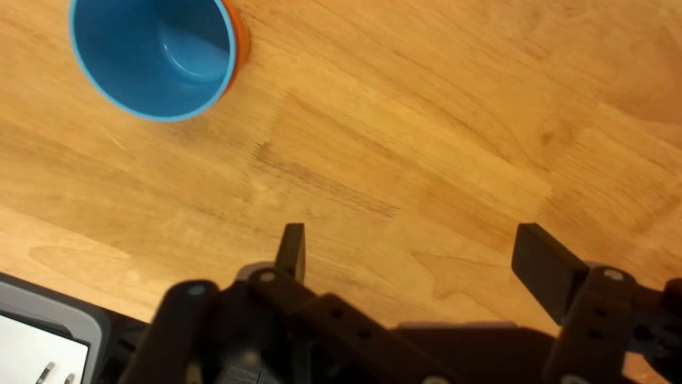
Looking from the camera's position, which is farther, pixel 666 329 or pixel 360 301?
pixel 360 301

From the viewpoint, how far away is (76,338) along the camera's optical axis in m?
0.752

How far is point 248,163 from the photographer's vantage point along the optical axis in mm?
329

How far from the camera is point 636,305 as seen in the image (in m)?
0.106

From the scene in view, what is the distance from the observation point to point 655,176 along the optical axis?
342 millimetres

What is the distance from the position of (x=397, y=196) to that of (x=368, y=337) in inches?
10.44

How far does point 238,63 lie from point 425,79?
144mm

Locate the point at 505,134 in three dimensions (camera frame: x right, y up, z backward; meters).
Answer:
(0.136, 0.049, -0.324)

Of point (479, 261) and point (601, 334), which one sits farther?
point (479, 261)

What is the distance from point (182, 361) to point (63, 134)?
316 mm

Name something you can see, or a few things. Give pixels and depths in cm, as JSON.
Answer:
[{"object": "blue cup", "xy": [143, 64], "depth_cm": 25.4}]

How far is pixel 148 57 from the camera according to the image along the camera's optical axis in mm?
263

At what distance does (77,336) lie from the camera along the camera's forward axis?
74.9 centimetres

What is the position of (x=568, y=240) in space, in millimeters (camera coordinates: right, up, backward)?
(211, -44, -365)

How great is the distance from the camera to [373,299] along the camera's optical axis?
385 millimetres

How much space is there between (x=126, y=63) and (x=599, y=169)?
371mm

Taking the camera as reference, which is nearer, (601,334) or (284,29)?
(601,334)

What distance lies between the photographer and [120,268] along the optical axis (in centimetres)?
36.6
